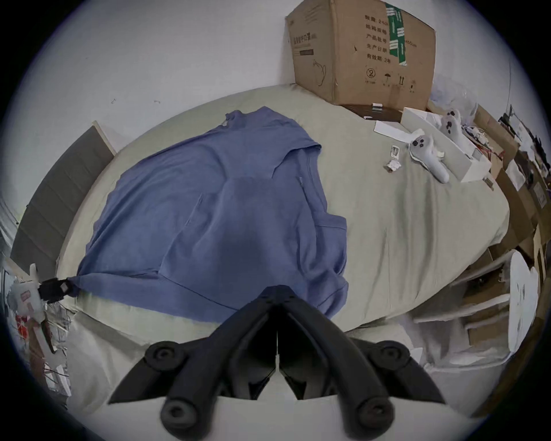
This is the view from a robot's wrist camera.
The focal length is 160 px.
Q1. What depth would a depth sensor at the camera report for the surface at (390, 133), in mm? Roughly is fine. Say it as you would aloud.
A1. Three hundred seventeen millimetres

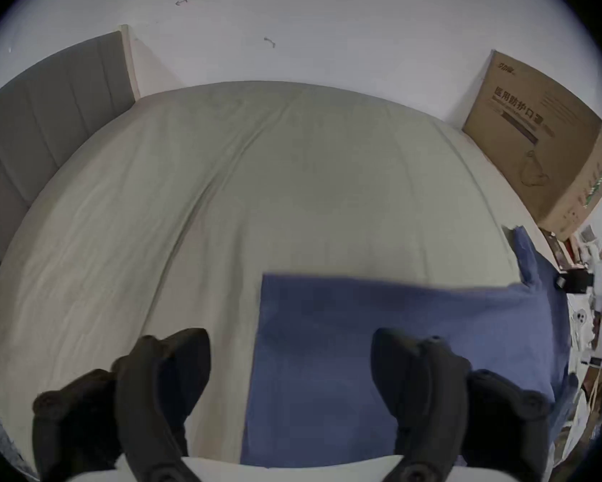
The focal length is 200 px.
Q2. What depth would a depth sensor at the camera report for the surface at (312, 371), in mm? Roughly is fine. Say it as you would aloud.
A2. One hundred thirty-four millimetres

